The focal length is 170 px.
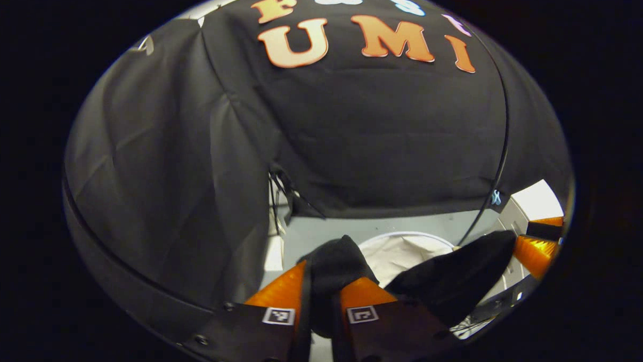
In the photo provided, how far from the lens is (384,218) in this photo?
3.243ft

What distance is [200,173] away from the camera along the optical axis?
53.7 cm

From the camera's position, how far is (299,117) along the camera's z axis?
2.368 feet

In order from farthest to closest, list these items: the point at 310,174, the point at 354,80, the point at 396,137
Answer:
the point at 310,174
the point at 396,137
the point at 354,80

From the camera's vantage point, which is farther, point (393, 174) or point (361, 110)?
point (393, 174)

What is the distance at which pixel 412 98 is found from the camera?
1.990 feet

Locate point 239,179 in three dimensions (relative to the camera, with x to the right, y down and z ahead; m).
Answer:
(-0.365, -0.008, 0.703)

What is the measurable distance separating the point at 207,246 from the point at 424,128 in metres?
1.131

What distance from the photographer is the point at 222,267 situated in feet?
1.830

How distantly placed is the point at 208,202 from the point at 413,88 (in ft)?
3.366

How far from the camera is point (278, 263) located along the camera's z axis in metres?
0.771

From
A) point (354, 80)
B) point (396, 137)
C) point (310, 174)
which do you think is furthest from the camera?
point (310, 174)

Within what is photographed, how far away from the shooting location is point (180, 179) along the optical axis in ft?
1.500

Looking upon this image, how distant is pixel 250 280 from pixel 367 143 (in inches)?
37.90

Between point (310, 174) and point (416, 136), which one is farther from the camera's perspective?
point (310, 174)

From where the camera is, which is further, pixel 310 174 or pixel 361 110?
pixel 310 174

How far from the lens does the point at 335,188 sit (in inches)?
36.95

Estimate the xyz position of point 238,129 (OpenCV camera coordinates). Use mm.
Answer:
(-381, -277, 694)

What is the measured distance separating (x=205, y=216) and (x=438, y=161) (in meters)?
1.145

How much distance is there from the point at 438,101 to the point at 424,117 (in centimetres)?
12.5

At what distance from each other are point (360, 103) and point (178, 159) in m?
0.769

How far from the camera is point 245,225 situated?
28.02 inches

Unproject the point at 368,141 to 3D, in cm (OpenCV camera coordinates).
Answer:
(22.3, -21.1, 76.0)
